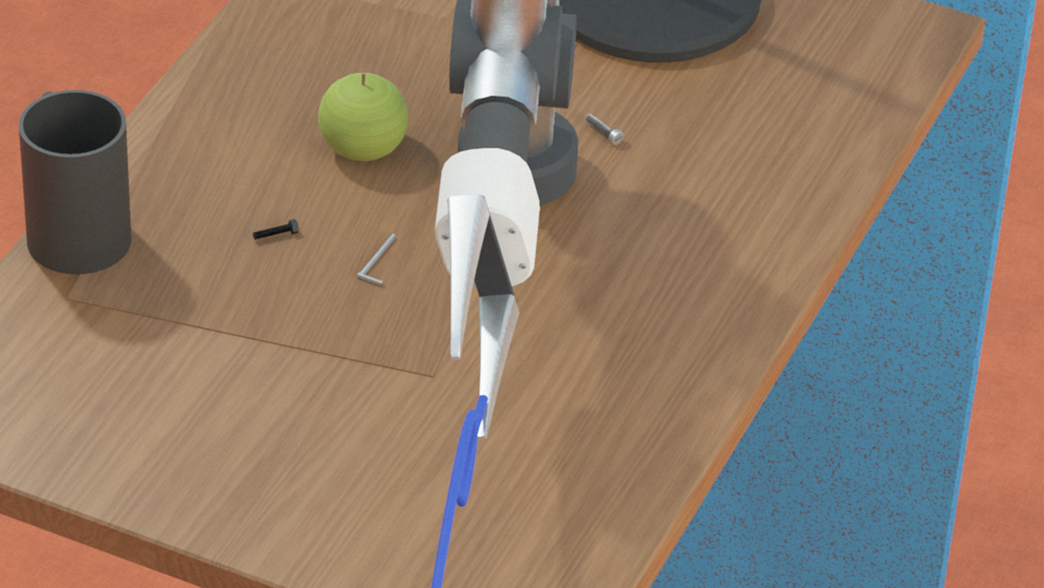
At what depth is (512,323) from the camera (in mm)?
2456

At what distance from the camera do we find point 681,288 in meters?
2.615

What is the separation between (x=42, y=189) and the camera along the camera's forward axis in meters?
2.557

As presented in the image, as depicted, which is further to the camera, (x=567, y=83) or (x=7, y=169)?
(x=7, y=169)

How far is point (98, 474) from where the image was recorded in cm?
245.6

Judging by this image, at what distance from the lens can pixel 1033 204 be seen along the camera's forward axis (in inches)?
160.15

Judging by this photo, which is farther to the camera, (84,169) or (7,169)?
(7,169)

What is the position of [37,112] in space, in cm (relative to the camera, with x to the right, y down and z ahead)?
(-33.5, -12.5, 258.0)

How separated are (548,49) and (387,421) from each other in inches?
10.80

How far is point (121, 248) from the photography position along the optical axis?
2.610m

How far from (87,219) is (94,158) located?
53mm

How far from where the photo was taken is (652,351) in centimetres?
256.4

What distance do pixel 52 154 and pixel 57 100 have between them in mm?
65

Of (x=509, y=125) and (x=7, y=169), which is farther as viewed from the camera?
(x=7, y=169)

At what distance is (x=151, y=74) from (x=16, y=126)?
173 mm

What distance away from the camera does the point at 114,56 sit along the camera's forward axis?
4.207 metres

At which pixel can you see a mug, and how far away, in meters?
(75, 181), 2.547 meters

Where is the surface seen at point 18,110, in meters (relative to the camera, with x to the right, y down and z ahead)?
(-0.557, -0.202, 4.129)
